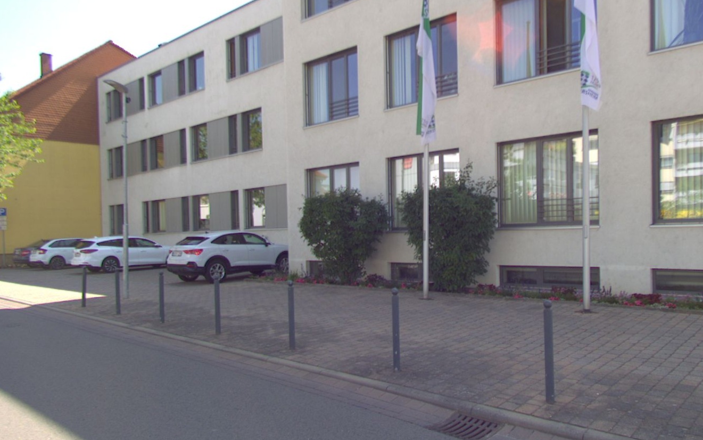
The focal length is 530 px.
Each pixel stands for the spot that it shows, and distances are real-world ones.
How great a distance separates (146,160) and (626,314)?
27.4m

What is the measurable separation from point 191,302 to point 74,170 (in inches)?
957

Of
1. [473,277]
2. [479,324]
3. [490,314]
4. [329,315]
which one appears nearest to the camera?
[479,324]

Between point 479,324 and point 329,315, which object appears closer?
point 479,324

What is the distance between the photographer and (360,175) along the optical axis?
1514 cm

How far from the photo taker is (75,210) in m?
32.7

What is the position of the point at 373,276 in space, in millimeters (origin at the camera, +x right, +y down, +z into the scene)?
(626, 1518, 14690)

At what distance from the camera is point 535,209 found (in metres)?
12.2

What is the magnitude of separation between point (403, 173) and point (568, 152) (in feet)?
15.7

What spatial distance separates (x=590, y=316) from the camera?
829cm

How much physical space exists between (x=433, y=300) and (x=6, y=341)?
736 centimetres

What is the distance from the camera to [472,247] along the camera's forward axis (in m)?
11.3

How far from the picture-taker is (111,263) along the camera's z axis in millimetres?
22693

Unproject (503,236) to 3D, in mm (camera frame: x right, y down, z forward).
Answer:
(3528, 372, 12017)

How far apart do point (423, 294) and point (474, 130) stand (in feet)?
13.2

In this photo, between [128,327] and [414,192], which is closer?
[128,327]

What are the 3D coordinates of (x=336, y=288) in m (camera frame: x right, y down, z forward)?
(-0.37, 1.72, 13.67)

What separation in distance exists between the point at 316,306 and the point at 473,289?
3.68 metres

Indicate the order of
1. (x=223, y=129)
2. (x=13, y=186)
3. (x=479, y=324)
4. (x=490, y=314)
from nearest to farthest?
(x=479, y=324) → (x=490, y=314) → (x=223, y=129) → (x=13, y=186)

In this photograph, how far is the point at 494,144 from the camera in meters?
12.2

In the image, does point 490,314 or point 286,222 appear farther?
point 286,222

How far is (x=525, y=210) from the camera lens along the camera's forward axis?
1239 centimetres

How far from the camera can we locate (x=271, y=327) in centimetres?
878
